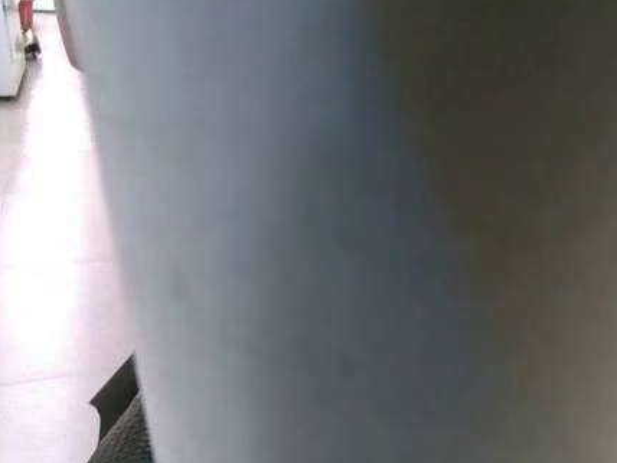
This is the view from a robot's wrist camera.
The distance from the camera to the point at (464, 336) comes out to 45 millimeters.
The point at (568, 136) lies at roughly 40 millimeters from the camera.
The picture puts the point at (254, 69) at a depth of 41 millimeters.
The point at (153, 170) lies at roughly 47 millimeters from the camera.
